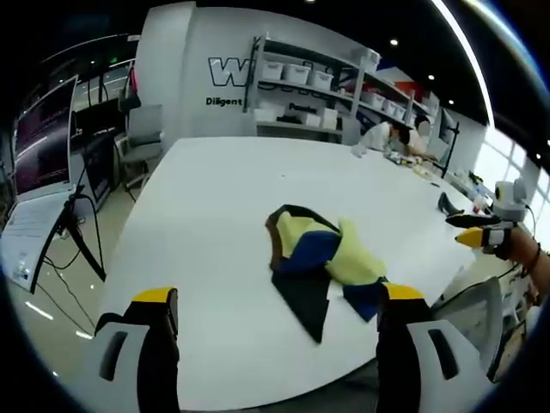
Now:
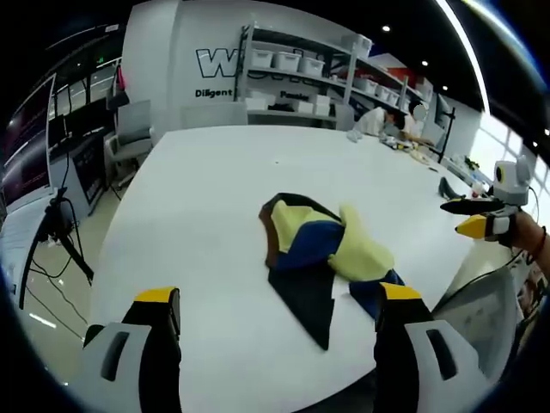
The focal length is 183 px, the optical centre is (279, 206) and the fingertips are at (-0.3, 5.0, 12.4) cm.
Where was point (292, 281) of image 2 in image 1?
[293, 283]
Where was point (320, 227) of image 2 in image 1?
[319, 236]
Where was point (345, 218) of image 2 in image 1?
[343, 230]
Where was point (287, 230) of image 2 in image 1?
[290, 238]
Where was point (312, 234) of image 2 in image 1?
[311, 242]
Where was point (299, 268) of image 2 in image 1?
[299, 271]
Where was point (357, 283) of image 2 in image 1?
[351, 287]
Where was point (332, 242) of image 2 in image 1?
[329, 250]
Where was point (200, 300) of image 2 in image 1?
[206, 298]
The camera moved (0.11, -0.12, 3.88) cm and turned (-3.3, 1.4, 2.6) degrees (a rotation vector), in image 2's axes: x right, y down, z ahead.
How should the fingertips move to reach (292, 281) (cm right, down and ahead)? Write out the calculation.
Match in image 1: (293, 283)
Lens distortion: small
Corrected for the turn = (293, 283) rotated by (3.3, -1.4, -2.6) degrees = (291, 270)
Shift in y = 270 - 281 = -11 px
Pixels from centre = 270 - 206 = 64 px
Depth = (focal length · move down - pixels from centre · move ahead) / shift = (183 · (-0.12) - 64 · 3.88) / (-11) = (-21.96 - 248.32) / (-11) = -270.28 / (-11) = 24.6 cm
Right of the camera ≈ 1.9 cm
Down from the camera ≈ 10.7 cm
Offset = (right, down, depth) - fingertips = (1.9, 10.7, 24.6) - (-0.3, 5.0, 12.4) = (2.2, 5.7, 12.2) cm
Between the fingers? no
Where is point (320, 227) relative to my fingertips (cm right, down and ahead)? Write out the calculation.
Match in image 1: (319, 236)
Lens distortion: small
Corrected for the turn = (319, 236) rotated by (3.3, -1.4, -2.6) degrees = (315, 223)
Shift in x = 315 - 320 = -5 px, too small to triangulate
Estimated depth ≈ 28.7 cm
Right of the camera ≈ 6.6 cm
Down from the camera ≈ 3.3 cm
Offset = (right, down, depth) - fingertips = (6.6, 3.3, 28.7) - (-0.3, 5.0, 12.4) = (6.9, -1.7, 16.3) cm
Between the fingers? no
